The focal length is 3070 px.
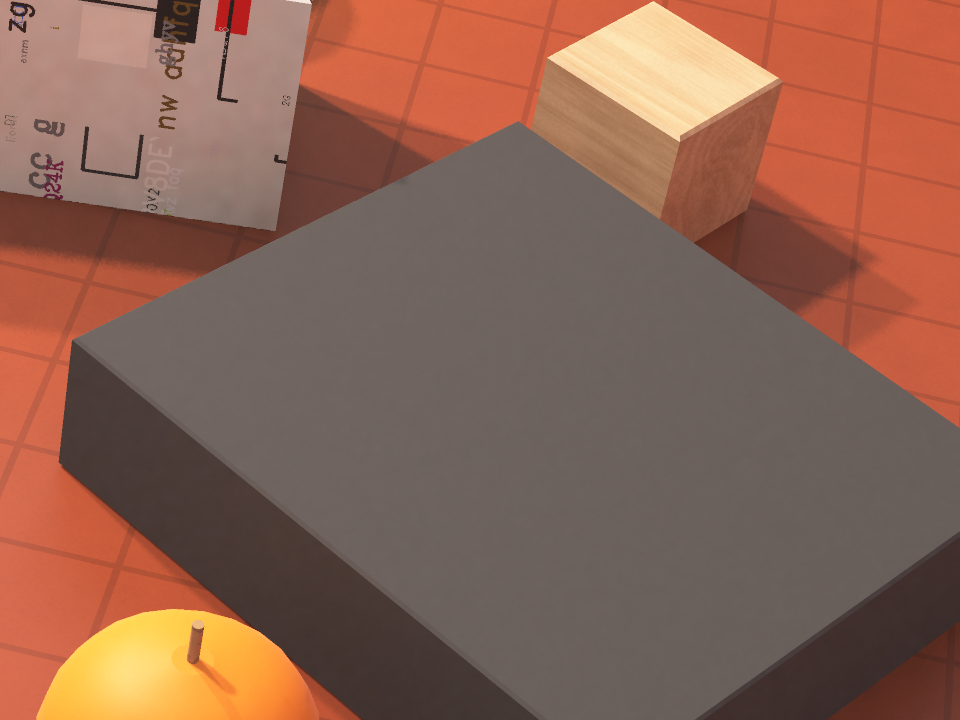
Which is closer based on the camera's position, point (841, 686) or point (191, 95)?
point (841, 686)

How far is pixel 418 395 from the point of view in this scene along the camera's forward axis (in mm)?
717

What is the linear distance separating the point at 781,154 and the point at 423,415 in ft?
0.706

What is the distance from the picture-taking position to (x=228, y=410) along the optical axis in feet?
2.304

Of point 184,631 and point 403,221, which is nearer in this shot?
point 184,631

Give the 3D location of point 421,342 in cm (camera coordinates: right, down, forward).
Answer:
(-1.4, -0.4, 73.2)

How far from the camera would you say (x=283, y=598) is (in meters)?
0.694

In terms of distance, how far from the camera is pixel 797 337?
758mm

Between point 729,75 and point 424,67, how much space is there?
0.339 ft

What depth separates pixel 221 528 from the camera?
2.297 ft

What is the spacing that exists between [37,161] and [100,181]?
0.057 feet

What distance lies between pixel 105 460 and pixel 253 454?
0.048 meters

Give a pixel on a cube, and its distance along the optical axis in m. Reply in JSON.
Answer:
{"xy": [661, 117], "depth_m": 0.810}

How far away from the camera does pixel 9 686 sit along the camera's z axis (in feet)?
2.235

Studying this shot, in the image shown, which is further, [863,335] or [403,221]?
[863,335]

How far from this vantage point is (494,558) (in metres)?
0.680

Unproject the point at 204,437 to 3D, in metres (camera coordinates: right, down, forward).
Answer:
(-0.062, 0.017, 0.694)

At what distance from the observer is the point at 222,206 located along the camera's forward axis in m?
0.815
